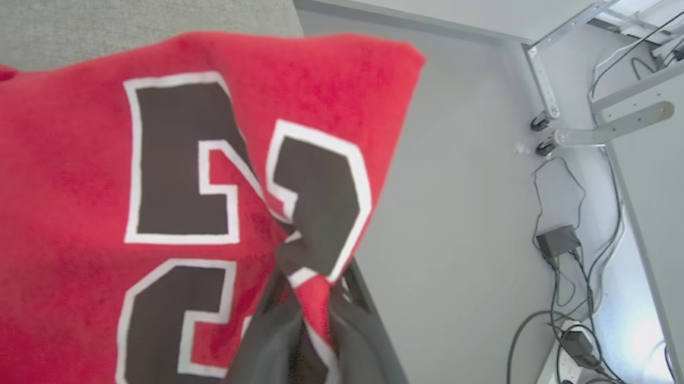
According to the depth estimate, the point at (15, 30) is 189 millimeters from the camera.
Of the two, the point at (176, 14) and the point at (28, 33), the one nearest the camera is the point at (28, 33).
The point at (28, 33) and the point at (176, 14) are 95 millimeters apart.
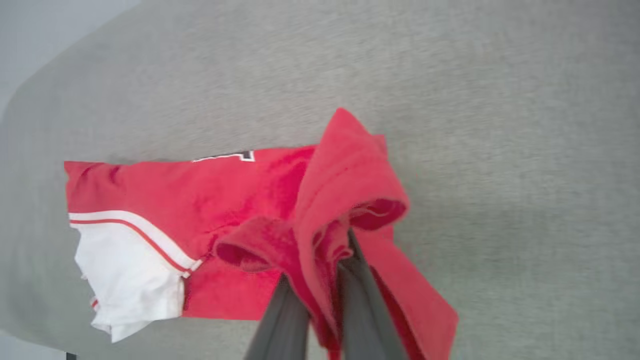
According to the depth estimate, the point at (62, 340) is 317 millimeters from the camera.
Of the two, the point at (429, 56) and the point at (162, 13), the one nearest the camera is the point at (429, 56).
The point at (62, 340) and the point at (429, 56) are 557 millimeters apart.
